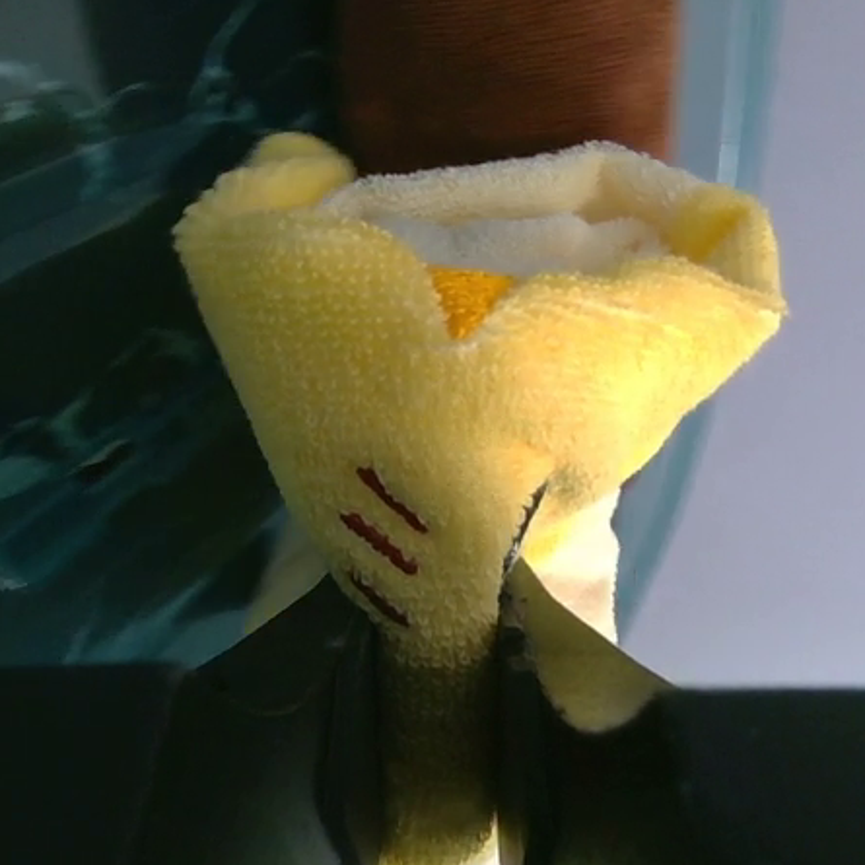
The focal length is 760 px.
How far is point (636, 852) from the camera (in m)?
0.05
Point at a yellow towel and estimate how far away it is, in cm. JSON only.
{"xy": [461, 348], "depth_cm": 9.0}
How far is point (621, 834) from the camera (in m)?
0.05
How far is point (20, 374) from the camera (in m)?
0.14
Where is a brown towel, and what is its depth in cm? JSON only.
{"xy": [461, 72], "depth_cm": 14.6}
